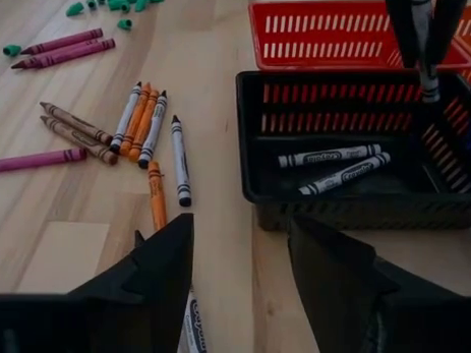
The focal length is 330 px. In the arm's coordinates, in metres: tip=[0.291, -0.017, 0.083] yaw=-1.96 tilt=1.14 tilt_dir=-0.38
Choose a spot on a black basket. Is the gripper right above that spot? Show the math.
Black basket: at (349, 202)
Going straight down, the gripper lands at: (239, 329)
Gap right in the image ≈ 0.057 m
Gap up in the image ≈ 0.044 m
Image right, in the arm's axes = (cos(yaw), sin(yaw)) = (cos(-1.96), sin(-1.96)) = (-0.379, -0.925)
Image up, in the arm's axes = (-sin(yaw), cos(yaw)) = (0.925, -0.379)
Move = gap right · image right + gap up · image up = 0.057 · (-0.379, -0.925) + 0.044 · (0.925, -0.379) = (0.019, -0.069) m
Goal = tip + move = (0.291, -0.017) + (0.019, -0.069) = (0.310, -0.086) m
Length of the move = √(0.019² + (-0.069)²) = 0.072 m
Lined up (within 0.02 m)? 0.072 ≥ 0.02, so no
